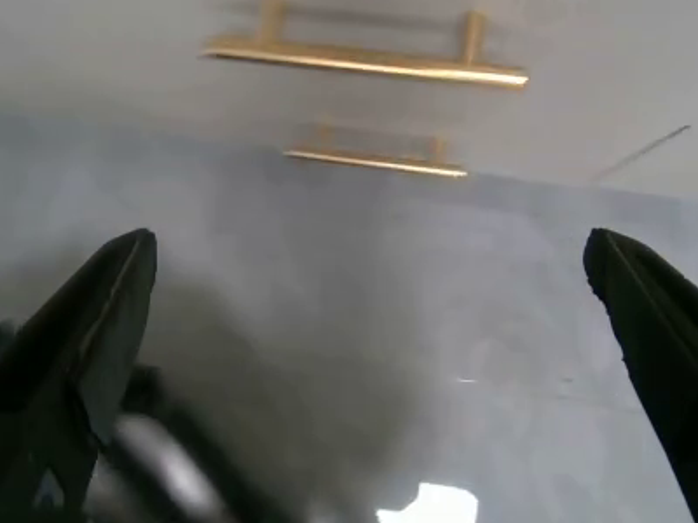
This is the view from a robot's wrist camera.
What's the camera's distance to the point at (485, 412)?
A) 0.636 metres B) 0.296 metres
A)
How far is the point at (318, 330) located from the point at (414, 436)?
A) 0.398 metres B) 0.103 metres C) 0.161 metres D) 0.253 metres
C)
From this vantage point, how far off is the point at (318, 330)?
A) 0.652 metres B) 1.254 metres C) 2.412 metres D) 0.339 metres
A)
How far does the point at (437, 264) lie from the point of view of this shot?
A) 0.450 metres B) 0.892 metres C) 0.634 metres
C)
